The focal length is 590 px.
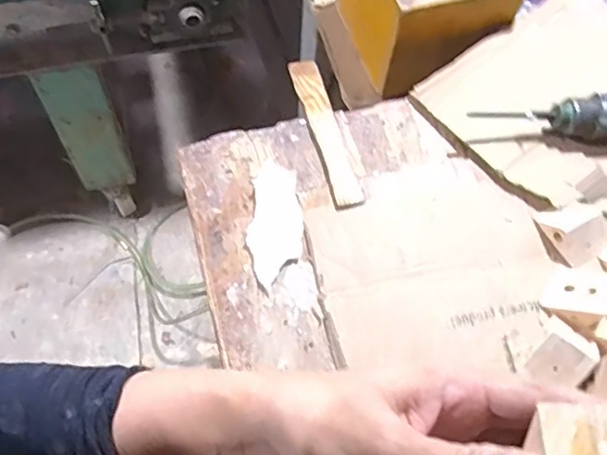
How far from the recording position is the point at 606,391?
0.568 m

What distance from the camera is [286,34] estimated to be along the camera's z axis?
1662mm

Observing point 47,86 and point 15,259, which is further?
point 15,259

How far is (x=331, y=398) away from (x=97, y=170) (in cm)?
120.6

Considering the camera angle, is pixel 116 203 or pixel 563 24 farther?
pixel 116 203

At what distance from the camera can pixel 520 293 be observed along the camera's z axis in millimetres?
625

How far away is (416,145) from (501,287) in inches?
7.64

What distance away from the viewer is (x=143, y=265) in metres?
1.491

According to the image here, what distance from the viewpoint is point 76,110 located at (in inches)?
46.35

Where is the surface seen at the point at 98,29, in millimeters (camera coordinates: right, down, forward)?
(-356, -345, 1031)

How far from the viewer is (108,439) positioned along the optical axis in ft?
0.946

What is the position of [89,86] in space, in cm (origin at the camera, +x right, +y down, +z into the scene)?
(-41.3, -27.3, 114.6)

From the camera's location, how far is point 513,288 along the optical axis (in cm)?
62.7

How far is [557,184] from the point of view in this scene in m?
0.675

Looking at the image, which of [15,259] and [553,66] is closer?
[553,66]

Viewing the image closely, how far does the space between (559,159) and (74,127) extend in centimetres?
93.8

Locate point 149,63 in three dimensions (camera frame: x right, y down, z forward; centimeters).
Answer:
(-41.2, -44.0, 158.9)

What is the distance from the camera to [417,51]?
77.0 cm

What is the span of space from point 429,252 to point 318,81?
26.4 cm

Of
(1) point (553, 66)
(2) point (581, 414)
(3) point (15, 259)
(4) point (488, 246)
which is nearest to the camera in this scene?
(2) point (581, 414)

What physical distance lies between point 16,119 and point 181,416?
1.461 metres

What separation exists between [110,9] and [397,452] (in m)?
0.953

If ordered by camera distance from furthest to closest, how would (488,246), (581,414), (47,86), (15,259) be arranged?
(15,259), (47,86), (488,246), (581,414)
